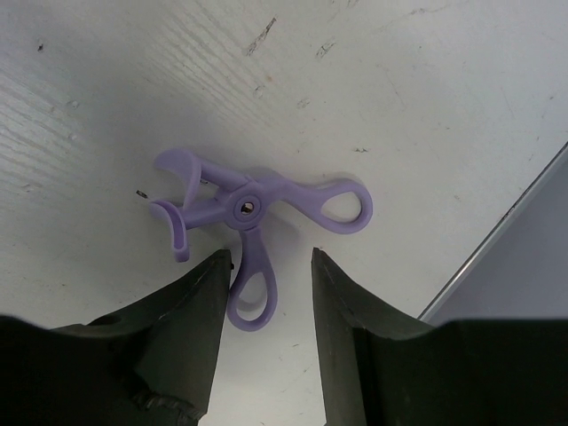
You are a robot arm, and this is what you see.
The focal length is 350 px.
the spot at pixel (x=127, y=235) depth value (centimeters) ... 12.8
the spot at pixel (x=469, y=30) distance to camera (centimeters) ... 14.6
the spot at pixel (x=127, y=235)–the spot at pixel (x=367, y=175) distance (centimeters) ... 10.5
